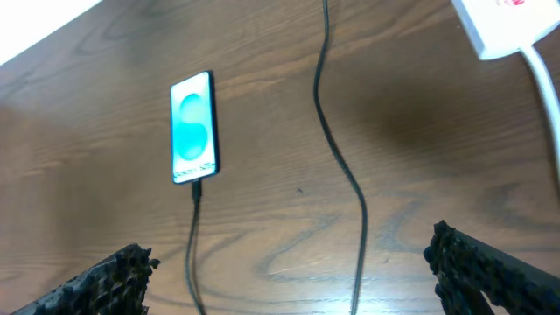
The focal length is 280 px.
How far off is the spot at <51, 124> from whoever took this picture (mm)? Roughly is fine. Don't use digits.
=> five hundred sixty-five millimetres
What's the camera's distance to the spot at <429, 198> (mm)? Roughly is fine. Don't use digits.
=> two hundred sixty-eight millimetres
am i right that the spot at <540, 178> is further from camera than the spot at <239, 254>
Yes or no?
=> no
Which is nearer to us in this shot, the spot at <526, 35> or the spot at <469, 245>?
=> the spot at <469, 245>
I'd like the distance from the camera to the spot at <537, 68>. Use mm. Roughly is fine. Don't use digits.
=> two hundred fifty-two millimetres
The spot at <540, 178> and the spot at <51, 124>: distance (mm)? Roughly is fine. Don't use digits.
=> seven hundred fifty-seven millimetres
